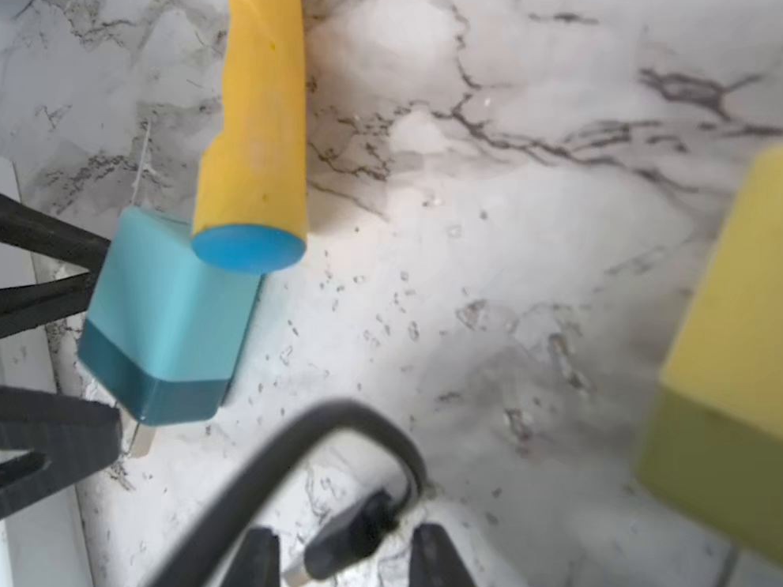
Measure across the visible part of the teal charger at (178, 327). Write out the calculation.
Actual size ≈ 4.3 cm
Opposite edges: (91, 299), (240, 347)
Size in pixels = √((240 − 91)² + (347 − 299)²) = 157 px
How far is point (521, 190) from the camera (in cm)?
10.8
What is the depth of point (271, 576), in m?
0.08
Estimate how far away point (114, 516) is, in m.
0.18
